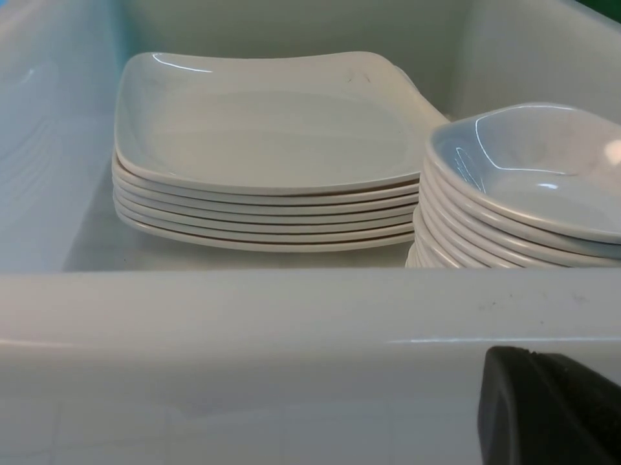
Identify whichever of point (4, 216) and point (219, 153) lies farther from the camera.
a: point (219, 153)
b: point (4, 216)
a
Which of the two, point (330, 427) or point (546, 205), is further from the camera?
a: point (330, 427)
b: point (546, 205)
b
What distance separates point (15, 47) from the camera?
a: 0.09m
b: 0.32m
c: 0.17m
b
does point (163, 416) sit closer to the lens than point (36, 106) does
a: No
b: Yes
b
